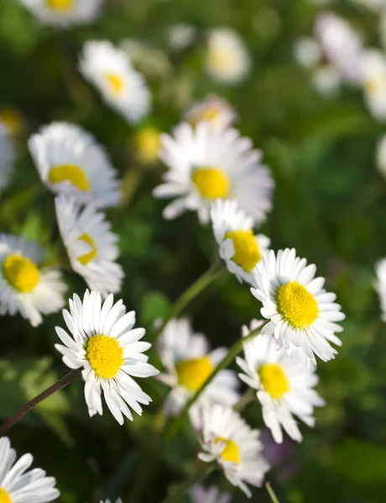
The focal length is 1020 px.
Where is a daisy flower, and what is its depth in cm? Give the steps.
Pixel: (106, 354)
Edge pixels: (84, 295), (131, 419)
Size in the image = √((131 - 84)² + (419 - 295)²) = 133 px
Real size ≈ 2.1 cm
Distance from the camera = focal length · real size / size in the image = 1020 · 2.1 / 133 = 16.1 cm
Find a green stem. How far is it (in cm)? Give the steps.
Pixel: (209, 380)
Edge pixels: (164, 439), (258, 327)
Size in the image = √((258 - 164)² + (439 - 327)²) = 146 px
Real size ≈ 2.6 cm
Distance from the camera = focal length · real size / size in the image = 1020 · 2.6 / 146 = 18.2 cm
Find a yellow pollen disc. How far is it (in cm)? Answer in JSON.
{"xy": [297, 305], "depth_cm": 17.3}
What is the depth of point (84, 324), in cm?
16.2
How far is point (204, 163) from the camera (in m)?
0.232
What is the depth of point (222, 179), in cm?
22.8
